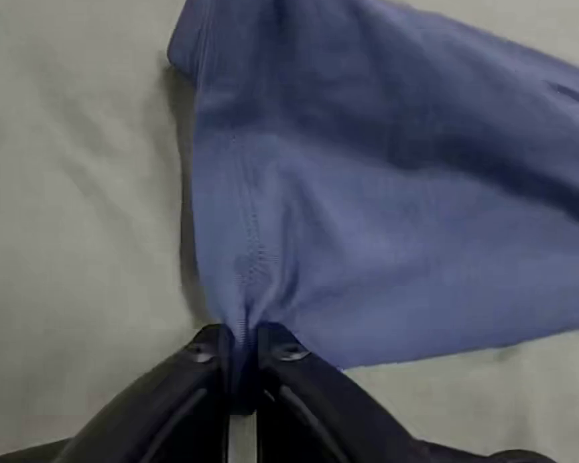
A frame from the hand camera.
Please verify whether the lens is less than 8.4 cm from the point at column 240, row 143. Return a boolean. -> false
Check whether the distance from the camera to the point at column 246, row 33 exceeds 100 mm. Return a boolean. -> true
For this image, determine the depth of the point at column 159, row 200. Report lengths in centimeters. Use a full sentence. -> The camera is separated from the point at column 159, row 200 by 14.3 cm.
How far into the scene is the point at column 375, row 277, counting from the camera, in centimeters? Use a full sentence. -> The distance between the lens and the point at column 375, row 277 is 15.3 cm.
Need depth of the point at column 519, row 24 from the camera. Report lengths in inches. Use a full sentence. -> Along the camera's viewing axis, the point at column 519, row 24 is 11.0 in out.
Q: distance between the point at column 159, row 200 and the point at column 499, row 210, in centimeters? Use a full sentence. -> The segment joining the point at column 159, row 200 and the point at column 499, row 210 has a length of 16.2 cm.
